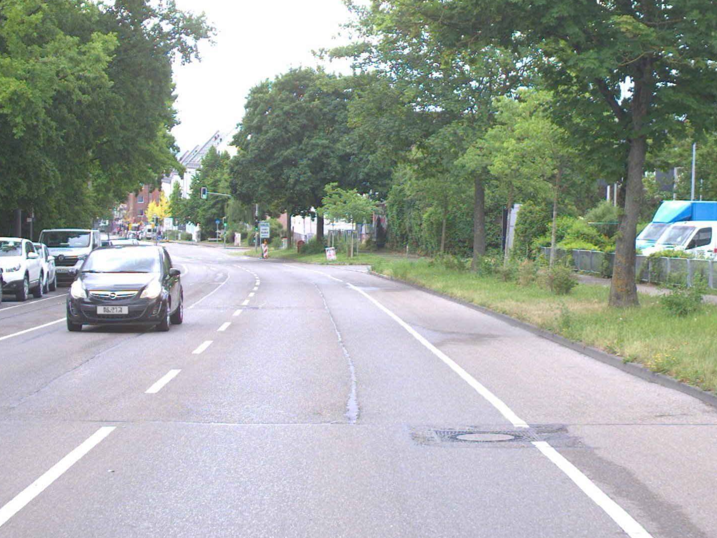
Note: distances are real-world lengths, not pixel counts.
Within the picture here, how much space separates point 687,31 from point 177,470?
1911 centimetres

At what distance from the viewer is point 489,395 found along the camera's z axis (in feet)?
56.2

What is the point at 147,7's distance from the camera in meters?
70.9

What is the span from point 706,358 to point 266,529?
9.95 meters

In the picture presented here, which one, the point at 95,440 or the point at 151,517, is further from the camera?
the point at 95,440

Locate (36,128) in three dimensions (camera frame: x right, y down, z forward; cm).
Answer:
(-926, -402, 4926)

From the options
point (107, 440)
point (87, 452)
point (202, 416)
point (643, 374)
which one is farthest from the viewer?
point (643, 374)

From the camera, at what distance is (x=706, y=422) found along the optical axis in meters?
14.7

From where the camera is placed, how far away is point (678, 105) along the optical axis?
29192 mm

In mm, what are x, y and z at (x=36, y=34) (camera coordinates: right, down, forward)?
(-9939, -7177, 52960)

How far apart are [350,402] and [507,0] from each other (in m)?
14.3

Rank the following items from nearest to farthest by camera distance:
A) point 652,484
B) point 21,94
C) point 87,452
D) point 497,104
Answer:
1. point 652,484
2. point 87,452
3. point 21,94
4. point 497,104

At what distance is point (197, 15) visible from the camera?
70981 mm

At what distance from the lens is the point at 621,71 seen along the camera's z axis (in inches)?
1088

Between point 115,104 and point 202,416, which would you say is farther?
point 115,104

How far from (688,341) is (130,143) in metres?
52.5

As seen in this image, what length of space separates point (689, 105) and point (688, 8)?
1623 mm

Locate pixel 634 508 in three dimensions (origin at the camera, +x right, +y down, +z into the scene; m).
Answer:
(1.63, 1.40, 10.08)

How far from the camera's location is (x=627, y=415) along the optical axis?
15.3 meters

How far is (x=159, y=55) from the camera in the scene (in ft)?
226

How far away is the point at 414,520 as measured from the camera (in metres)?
9.61

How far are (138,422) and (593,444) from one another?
12.8 feet

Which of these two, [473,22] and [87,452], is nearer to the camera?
[87,452]
